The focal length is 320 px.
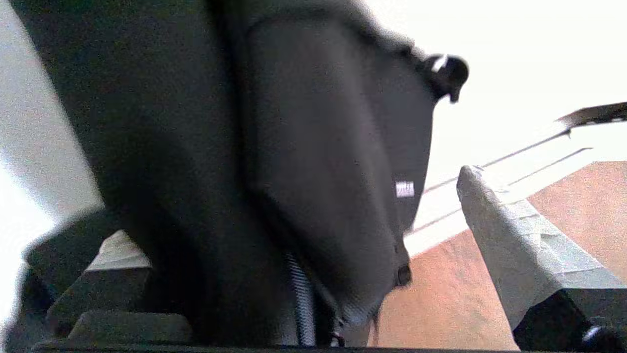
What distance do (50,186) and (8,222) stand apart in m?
0.03

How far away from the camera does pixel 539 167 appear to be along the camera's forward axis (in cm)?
53.5

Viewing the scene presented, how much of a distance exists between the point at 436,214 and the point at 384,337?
0.20 metres

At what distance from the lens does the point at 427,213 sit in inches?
16.18

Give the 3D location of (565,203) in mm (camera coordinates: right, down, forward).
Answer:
(571, 61, 725)

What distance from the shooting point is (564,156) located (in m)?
0.57

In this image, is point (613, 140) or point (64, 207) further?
point (613, 140)

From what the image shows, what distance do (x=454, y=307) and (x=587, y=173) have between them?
1.809 feet

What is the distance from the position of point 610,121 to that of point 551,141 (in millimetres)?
78

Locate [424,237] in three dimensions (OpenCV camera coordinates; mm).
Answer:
(140, 77, 405)

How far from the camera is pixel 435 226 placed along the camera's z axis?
415 mm

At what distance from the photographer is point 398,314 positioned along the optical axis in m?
0.47

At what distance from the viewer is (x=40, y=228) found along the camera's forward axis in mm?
228

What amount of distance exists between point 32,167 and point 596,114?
746 mm

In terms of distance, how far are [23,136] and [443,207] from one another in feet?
1.40

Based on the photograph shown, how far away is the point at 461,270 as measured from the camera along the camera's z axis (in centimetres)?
54.4

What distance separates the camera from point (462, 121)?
0.41 meters

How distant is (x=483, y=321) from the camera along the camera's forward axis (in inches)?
22.23

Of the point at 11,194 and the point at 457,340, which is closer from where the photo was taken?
the point at 11,194

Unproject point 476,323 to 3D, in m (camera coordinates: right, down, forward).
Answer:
(0.284, 0.256, 0.554)
